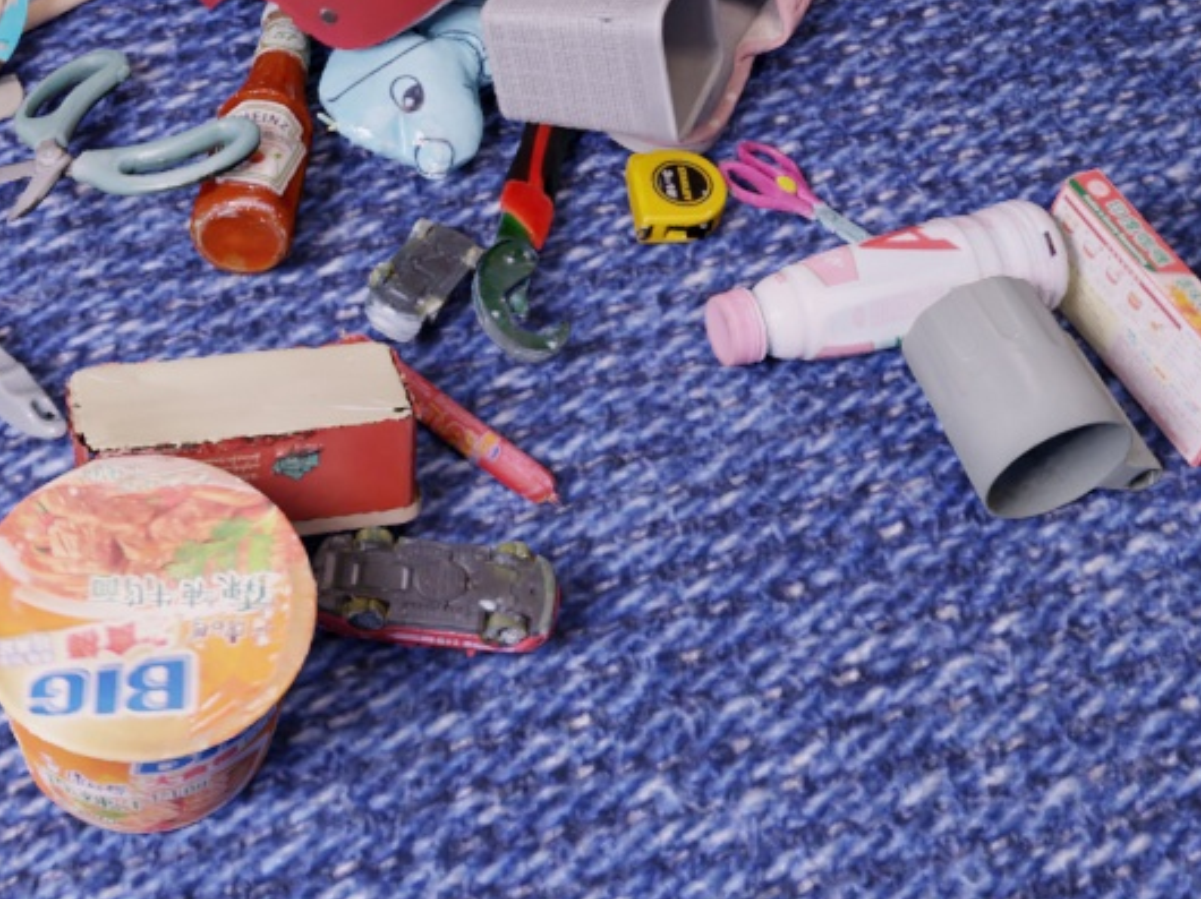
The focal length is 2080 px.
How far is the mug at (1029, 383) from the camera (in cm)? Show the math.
Edge pixels: (945, 295), (1080, 498)
Physical size ~ 13.0 cm
Size in the image = sqrt((1080 - 945)**2 + (498 - 295)**2) = 244 px
Distance = focal length * physical size / size in the image = 2080 * 13.0 / 244 = 110.8 cm
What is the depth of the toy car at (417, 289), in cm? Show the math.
Edge pixels: (462, 232), (375, 331)
Physical size ~ 7.3 cm
Size in the image = sqrt((462 - 375)**2 + (331 - 232)**2) = 132 px
Distance = focal length * physical size / size in the image = 2080 * 7.3 / 132 = 115.0 cm
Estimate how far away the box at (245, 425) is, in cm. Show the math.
Edge pixels: (74, 459), (416, 429)
Physical size ~ 17.0 cm
Size in the image = sqrt((416 - 74)**2 + (459 - 429)**2) = 343 px
Distance = focal length * physical size / size in the image = 2080 * 17.0 / 343 = 103.1 cm
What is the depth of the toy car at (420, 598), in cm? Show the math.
Edge pixels: (314, 578), (558, 604)
Physical size ~ 11.9 cm
Size in the image = sqrt((558 - 314)**2 + (604 - 578)**2) = 245 px
Distance = focal length * physical size / size in the image = 2080 * 11.9 / 245 = 101.0 cm
